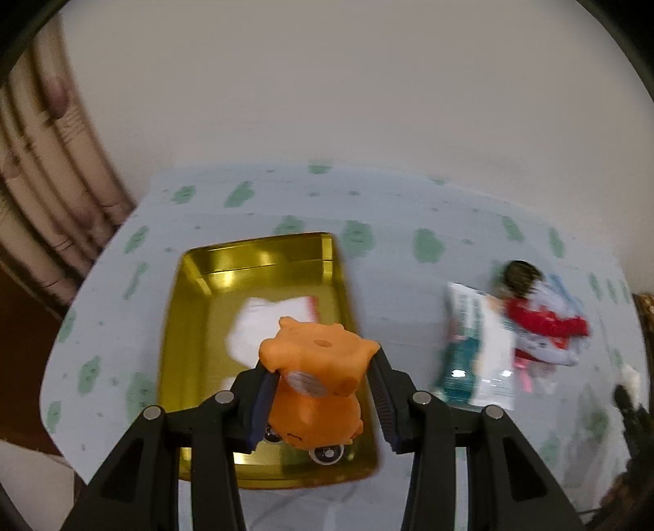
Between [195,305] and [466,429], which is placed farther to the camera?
[195,305]

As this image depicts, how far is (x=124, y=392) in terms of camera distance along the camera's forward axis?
0.194 m

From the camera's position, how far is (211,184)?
1.301 feet

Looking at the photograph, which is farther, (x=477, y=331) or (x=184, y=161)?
(x=184, y=161)

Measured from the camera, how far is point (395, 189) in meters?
0.366

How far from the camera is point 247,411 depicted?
0.070 m

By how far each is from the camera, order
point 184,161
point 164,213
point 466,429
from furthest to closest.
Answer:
point 184,161 → point 164,213 → point 466,429

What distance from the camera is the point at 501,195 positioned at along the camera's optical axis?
35.6cm

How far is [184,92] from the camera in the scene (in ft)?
0.972

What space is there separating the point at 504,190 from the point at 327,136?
1.084ft

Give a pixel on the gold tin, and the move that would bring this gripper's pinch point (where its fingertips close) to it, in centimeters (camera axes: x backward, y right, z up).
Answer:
(196,339), offset (-10.5, -13.4, -2.8)

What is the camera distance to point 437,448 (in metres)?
0.051

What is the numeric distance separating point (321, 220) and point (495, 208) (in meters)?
0.303

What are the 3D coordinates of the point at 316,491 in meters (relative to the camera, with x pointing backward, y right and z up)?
(-0.159, -0.006, -0.182)

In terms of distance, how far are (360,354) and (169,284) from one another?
0.919 feet

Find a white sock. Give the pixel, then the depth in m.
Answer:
[270, 323], 0.205 m

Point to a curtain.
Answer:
(49, 163)

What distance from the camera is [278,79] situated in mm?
281

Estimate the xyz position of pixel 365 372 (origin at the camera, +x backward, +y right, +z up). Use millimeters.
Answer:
(-98, 17, -38)

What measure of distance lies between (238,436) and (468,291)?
0.268m
